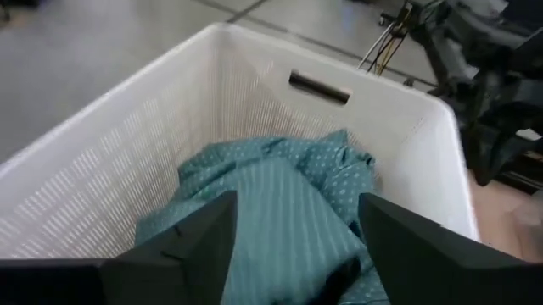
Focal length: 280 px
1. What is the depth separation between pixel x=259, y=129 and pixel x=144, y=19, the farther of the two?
206.2 cm
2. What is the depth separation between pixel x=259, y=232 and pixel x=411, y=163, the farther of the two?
10.6 cm
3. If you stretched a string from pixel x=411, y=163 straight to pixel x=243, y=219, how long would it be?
21.9 cm
